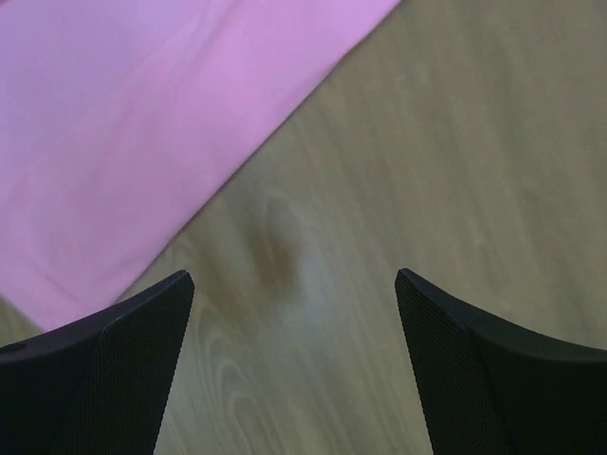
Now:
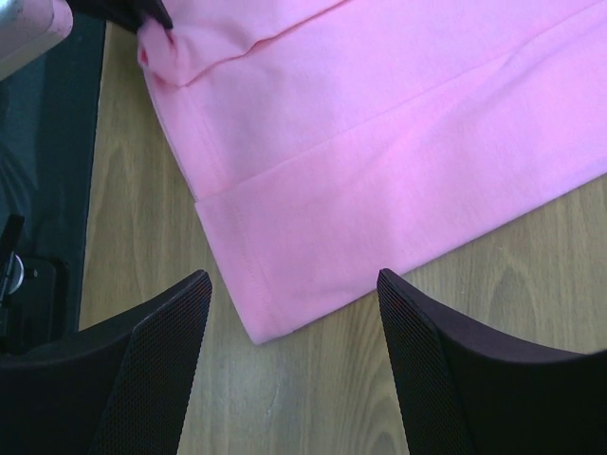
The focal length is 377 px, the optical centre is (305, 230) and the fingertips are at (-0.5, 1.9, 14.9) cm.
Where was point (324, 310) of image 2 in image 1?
[123, 287]
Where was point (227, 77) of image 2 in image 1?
out of view
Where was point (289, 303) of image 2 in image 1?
[89, 294]
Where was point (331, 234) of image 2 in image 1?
[102, 218]
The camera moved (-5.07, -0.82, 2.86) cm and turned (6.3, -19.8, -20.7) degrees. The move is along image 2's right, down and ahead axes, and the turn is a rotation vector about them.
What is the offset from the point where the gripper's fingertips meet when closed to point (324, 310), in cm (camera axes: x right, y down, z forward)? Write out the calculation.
Same point in image 1: (123, 287)
Lens distortion: small
With the camera's turn undone = (123, 287) rotated by (-6.3, 19.8, 20.7) degrees = (247, 281)
Shift in x = 247 − 324 = -77 px
Pixels from centre = 247 − 305 = -58 px
Depth = (focal length × move right − pixels from centre × move ahead) / shift = (377 × (-5.07) − (-58) × 2.86) / (-77) = (-1911.39 − (-165.88)) / (-77) = -1745.51 / (-77) = 22.7 cm
Right of the camera = (x − centre x) × depth / focal length = (324 − 305) × 22.7 / 377 = 1.1 cm
Down from the camera = (y − centre y) × depth / focal length = (310 − 230) × 22.7 / 377 = 4.8 cm
From the fingertips = (right, down, depth) − fingertips = (1.1, 4.8, 22.7) − (-0.5, 1.9, 14.9) = (1.6, 2.9, 7.8) cm
If I closed now, would that point be between the fingertips? no
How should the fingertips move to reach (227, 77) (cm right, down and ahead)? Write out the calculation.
Same point in image 1: out of view, so can't triangulate
Depth by eye ≈ 23.4 cm
Right of the camera = (x − centre x) × depth / focal length = (227 − 305) × 23.4 / 377 = -4.8 cm
Down from the camera = (y − centre y) × depth / focal length = (77 − 230) × 23.4 / 377 = -9.5 cm
From the fingertips = (right, down, depth) − fingertips = (-4.8, -9.5, 23.4) − (-0.5, 1.9, 14.9) = (-4.3, -11.4, 8.5) cm
If I closed now, would that point be between the fingertips? no
